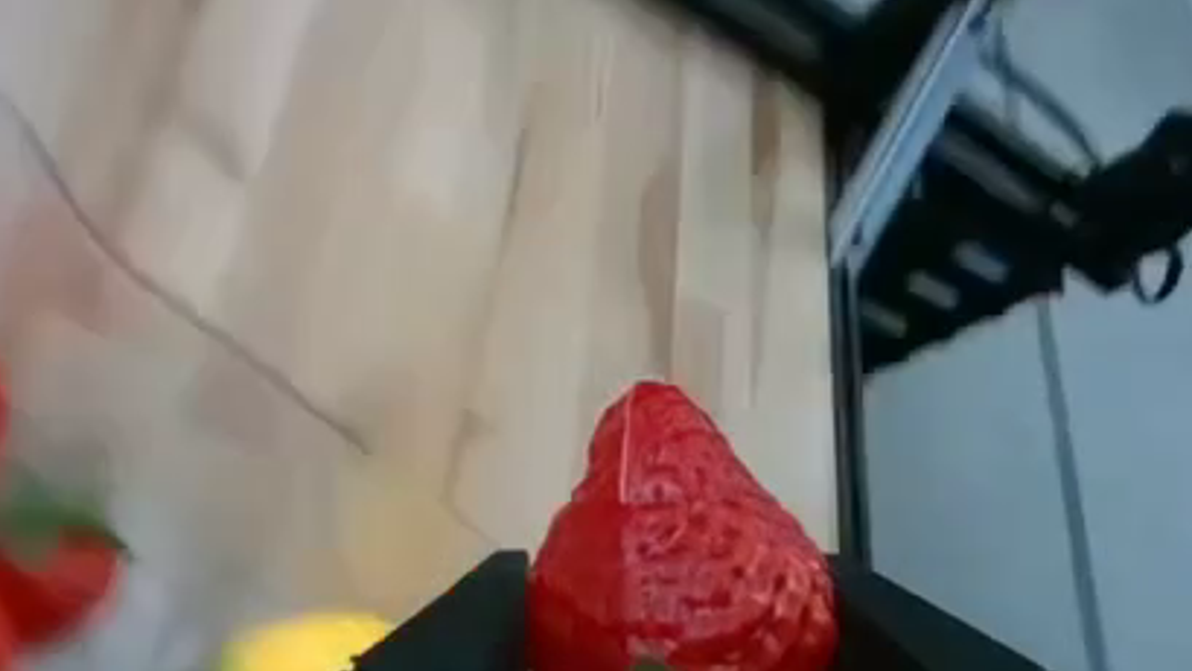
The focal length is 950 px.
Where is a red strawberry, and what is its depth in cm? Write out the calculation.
Location: (677, 579)
Opposite edges: (534, 564), (799, 527)
Span in pixels = √((799 - 534)² + (564 - 527)²) = 268 px
Actual span ≈ 2.7 cm
Depth = focal length · actual span / span in pixels = 950 · 2.7 / 268 = 9.6 cm
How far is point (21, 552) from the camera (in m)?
0.214
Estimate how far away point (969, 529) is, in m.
2.115
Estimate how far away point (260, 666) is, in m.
0.230
